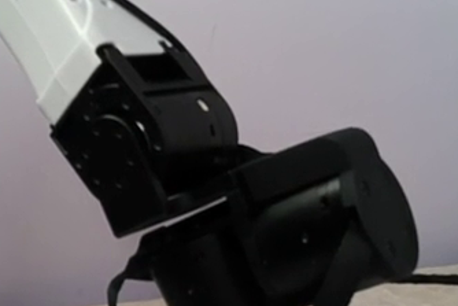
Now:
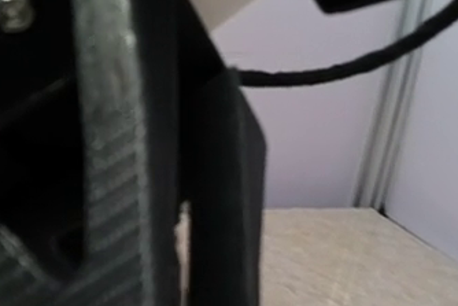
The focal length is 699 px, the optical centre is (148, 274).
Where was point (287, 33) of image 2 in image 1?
[391, 105]
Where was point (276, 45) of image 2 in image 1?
[383, 118]
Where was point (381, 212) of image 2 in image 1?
out of view
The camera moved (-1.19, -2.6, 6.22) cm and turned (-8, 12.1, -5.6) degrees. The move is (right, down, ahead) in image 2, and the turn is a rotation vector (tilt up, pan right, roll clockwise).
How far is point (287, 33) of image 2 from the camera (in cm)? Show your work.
In image 1: (391, 105)
Lens distortion: too large to triangulate
Estimated depth ≈ 80.8 cm
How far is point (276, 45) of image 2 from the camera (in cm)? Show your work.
In image 1: (383, 118)
Lens distortion: too large to triangulate
Estimated depth ≈ 81.0 cm
